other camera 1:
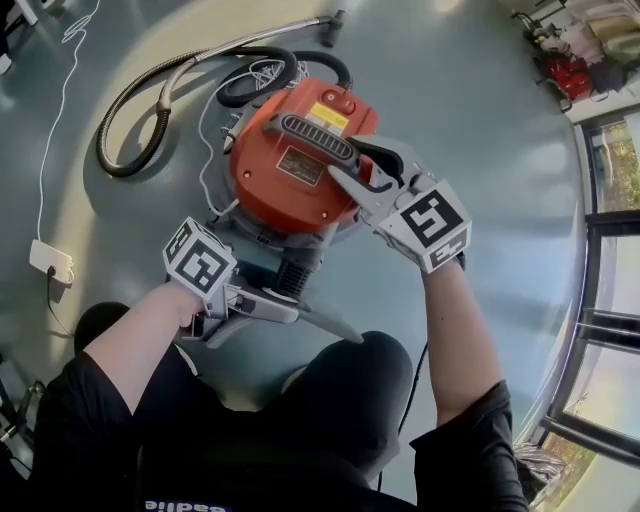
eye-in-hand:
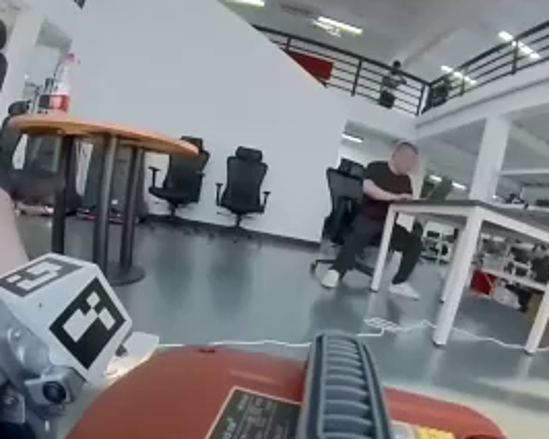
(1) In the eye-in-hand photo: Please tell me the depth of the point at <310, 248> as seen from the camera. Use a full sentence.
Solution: The point at <310, 248> is at a depth of 13.9 ft.
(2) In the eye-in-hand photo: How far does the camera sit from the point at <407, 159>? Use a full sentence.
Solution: The estimated depth of the point at <407, 159> from the camera is 7.6 ft.
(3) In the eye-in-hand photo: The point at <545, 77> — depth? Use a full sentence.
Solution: The camera is separated from the point at <545, 77> by 8.2 ft.
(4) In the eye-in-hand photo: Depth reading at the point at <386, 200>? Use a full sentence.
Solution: The distance between the camera and the point at <386, 200> comes out to 7.7 ft.
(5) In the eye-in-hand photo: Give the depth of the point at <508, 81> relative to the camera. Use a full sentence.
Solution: From the lens, the point at <508, 81> is about 10.1 ft away.
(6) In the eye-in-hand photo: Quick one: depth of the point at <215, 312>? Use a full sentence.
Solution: Looking through the camera, the point at <215, 312> is about 4.6 ft away.
